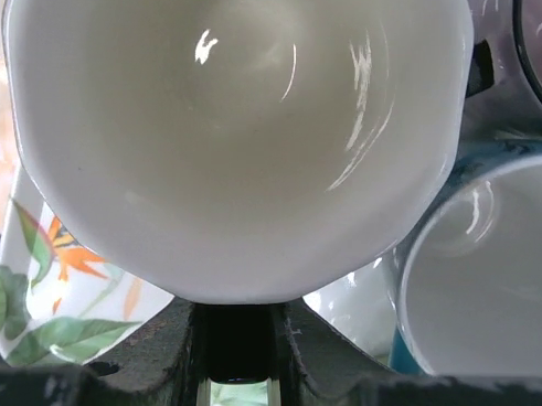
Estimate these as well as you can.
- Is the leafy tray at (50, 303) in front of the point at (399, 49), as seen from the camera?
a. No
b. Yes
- a
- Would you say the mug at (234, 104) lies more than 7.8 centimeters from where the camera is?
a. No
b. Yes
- b
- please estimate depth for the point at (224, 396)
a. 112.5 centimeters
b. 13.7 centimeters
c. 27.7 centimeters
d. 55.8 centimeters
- c
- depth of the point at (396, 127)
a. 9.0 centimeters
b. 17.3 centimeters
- a
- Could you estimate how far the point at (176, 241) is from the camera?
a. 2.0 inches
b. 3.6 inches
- b
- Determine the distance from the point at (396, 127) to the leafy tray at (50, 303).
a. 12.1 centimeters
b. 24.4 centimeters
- b
